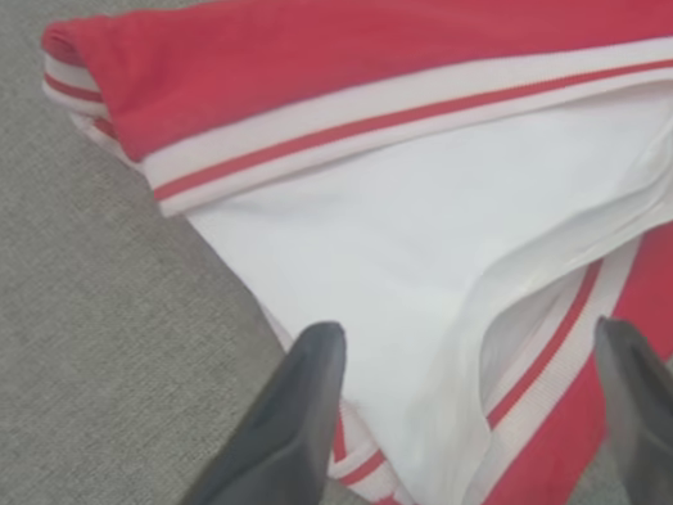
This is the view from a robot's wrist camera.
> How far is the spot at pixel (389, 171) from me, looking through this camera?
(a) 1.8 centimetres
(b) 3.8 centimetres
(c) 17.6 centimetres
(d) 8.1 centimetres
(c) 17.6 centimetres
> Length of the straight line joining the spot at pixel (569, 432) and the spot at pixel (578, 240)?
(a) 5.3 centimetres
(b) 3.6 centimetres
(a) 5.3 centimetres
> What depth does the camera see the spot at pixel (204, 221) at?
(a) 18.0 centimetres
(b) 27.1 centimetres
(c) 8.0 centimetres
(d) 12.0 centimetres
(a) 18.0 centimetres
